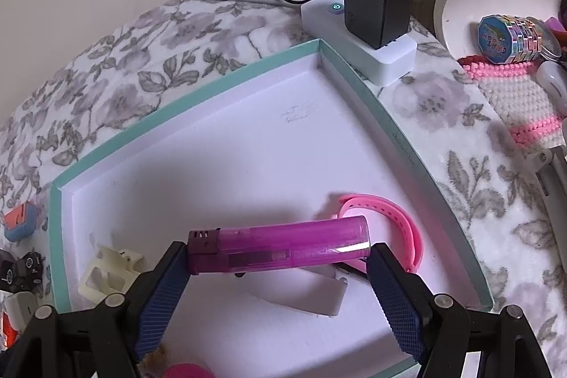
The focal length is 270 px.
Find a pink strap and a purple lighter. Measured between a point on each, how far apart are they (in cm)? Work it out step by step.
Pink strap: pixel (385, 207), depth ~ 15.9 cm
Purple lighter: pixel (326, 241), depth ~ 11.2 cm
Difference across the image ~ 4.7 cm
Depth difference = 15.9 - 11.2 = 4.7 cm
Straight-line distance = sqrt(difference across the image**2 + depth difference**2) = sqrt(4.7**2 + 4.7**2) = 6.6 cm
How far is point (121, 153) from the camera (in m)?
0.222
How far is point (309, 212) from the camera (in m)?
0.179
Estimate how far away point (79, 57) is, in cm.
36.2
